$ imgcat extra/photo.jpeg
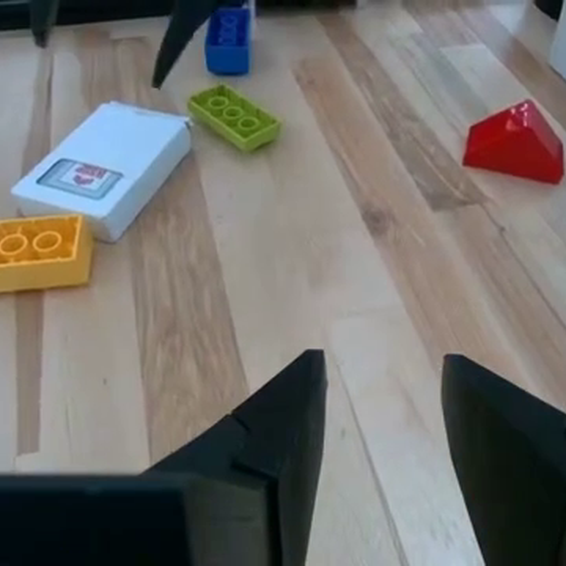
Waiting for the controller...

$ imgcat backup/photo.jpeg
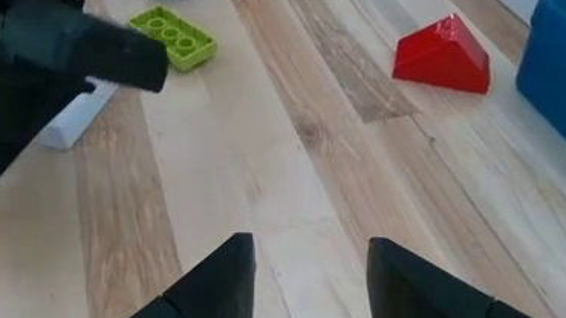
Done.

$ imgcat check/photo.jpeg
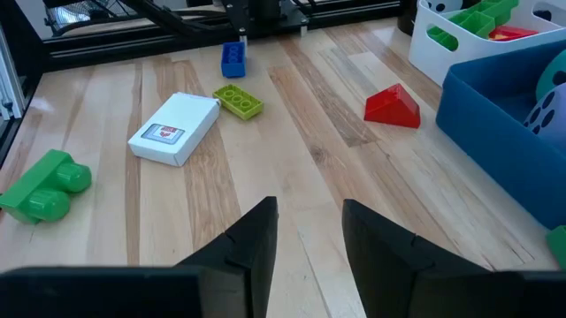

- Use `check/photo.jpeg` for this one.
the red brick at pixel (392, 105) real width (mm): 61
